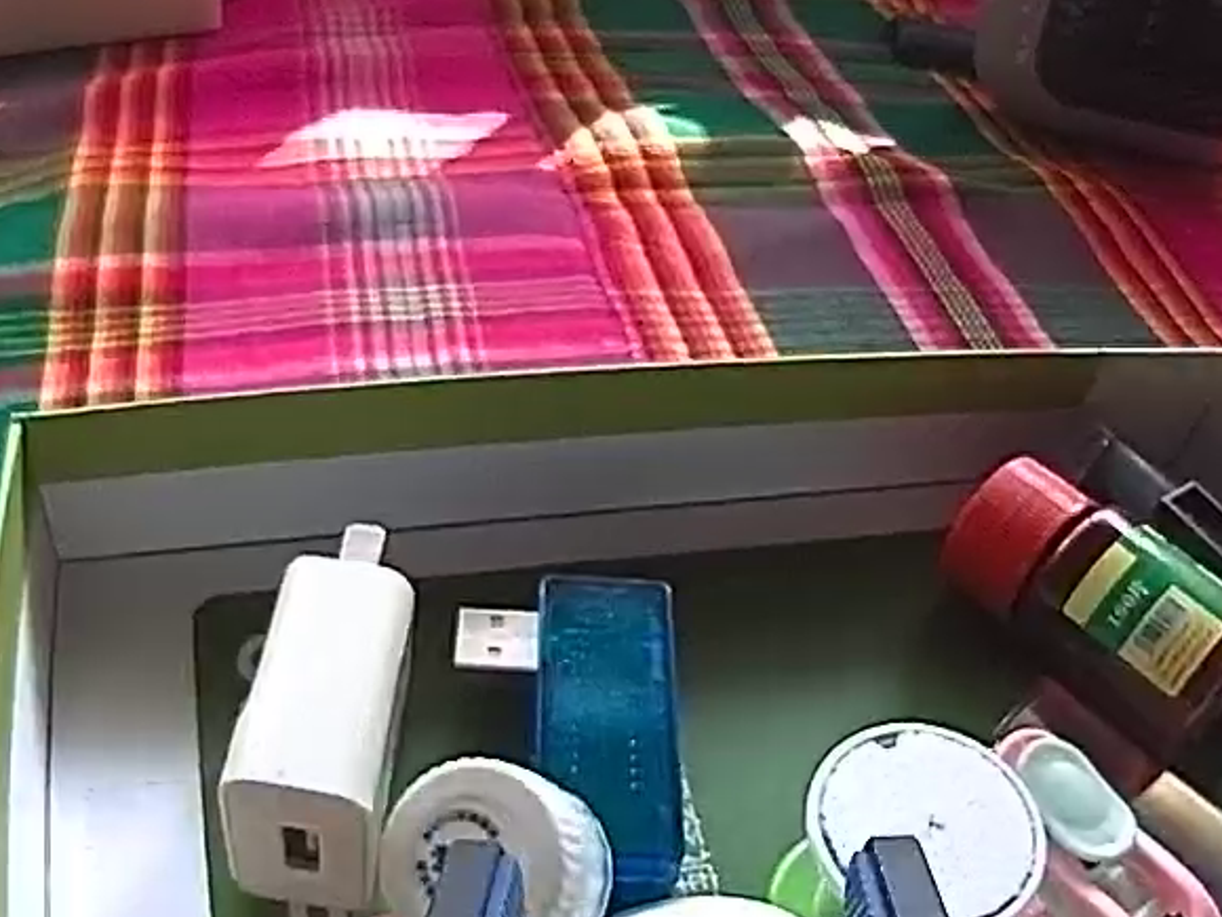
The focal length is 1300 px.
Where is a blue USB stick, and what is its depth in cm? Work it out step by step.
Pixel: (605, 726)
Opposite edges: (533, 749), (680, 740)
Size in the image = √((680 − 533)² + (749 − 740)²) = 147 px
Physical size ≈ 2.2 cm
Distance = focal length × physical size ÷ size in the image = 1300 × 2.2 ÷ 147 = 19.5 cm
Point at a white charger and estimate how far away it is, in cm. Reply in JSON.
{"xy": [321, 726], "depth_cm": 16.6}
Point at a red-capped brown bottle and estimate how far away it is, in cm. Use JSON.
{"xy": [1111, 589], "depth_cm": 21.3}
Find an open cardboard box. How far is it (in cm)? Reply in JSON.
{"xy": [637, 388], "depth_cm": 22.5}
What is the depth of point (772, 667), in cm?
22.8
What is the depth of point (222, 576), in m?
0.220
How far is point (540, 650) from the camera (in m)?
0.202
